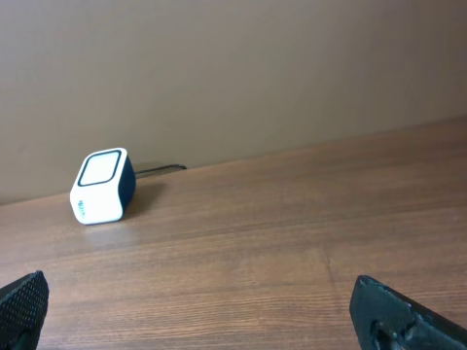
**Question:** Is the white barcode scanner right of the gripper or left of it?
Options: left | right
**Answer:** left

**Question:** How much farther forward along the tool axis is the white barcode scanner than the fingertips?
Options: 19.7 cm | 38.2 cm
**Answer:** 38.2 cm

